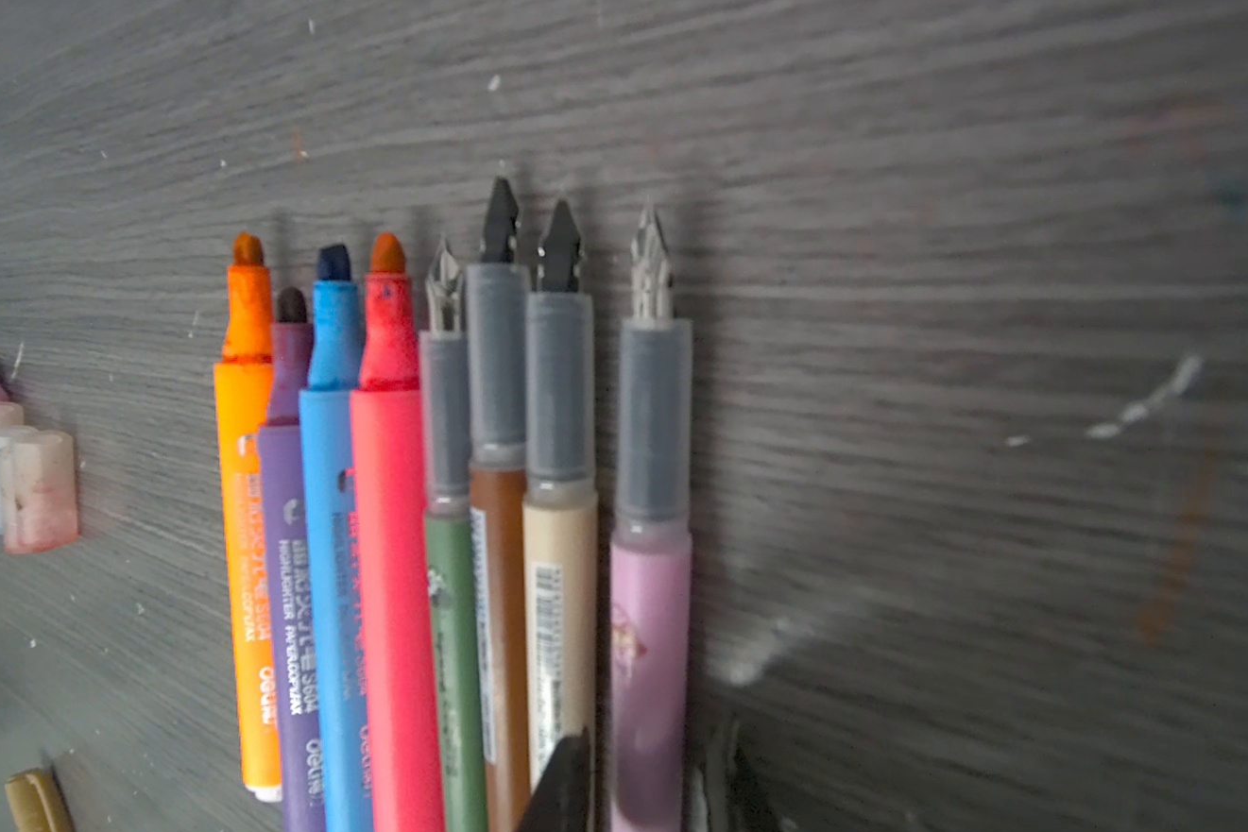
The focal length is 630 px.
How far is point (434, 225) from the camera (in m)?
0.118
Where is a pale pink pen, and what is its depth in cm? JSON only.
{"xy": [649, 553], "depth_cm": 9.0}
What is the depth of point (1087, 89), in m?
0.067
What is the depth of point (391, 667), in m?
0.119
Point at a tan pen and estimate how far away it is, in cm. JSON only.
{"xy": [44, 825], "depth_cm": 26.4}
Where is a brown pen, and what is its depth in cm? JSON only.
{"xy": [492, 278], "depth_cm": 10.0}
